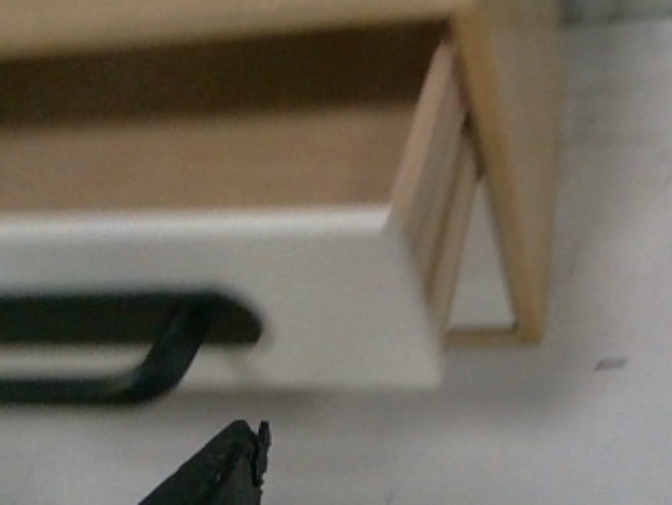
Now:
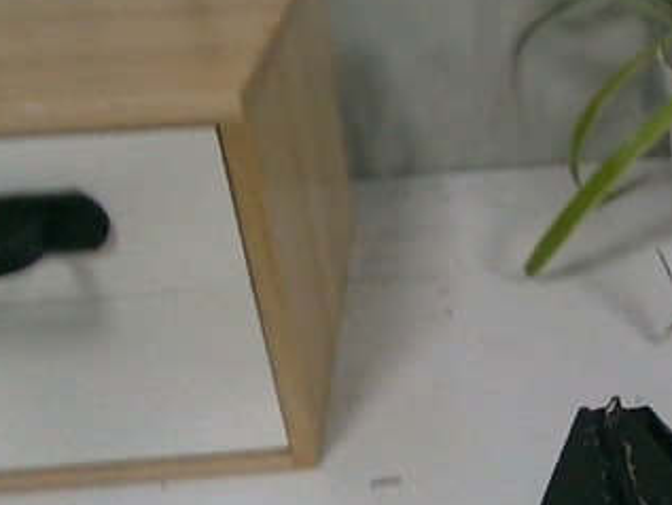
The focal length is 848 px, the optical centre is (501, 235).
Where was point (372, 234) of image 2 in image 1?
[583, 90]
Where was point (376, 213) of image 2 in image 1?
[586, 65]
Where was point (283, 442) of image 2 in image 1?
[509, 319]
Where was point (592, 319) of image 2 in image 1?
out of view
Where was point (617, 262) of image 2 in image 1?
out of view
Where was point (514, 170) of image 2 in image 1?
out of view
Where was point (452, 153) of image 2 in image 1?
out of view
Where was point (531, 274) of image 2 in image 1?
out of view
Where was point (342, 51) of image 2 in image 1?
out of view
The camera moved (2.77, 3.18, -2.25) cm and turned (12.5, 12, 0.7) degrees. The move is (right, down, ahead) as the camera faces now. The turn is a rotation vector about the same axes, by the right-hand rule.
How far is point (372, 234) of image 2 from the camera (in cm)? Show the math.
In image 1: (583, 90)
Lens distortion: small
Corrected for the turn = (583, 90) rotated by (-12.5, -12, -0.7) degrees = (403, 277)
Shift in y = 277 − 234 = 43 px
Pixels from centre = 277 − 235 = 42 px
Depth = (focal length × move down − pixels from centre × move ahead) / shift = (848 × 3.18 − 42 × (-2.25)) / 43 = (2696.64 − (-94.5)) / 43 = 2791.14 / 43 = 64.9 cm
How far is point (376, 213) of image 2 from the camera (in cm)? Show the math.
In image 1: (586, 65)
Lens distortion: small
Corrected for the turn = (586, 65) rotated by (-12.5, -12, -0.7) degrees = (406, 253)
Shift in y = 253 − 213 = 40 px
Pixels from centre = 253 − 235 = 18 px
Depth = (focal length × move down − pixels from centre × move ahead) / shift = (848 × 3.18 − 18 × (-2.25)) / 40 = (2696.64 − (-40.5)) / 40 = 2737.14 / 40 = 68.4 cm
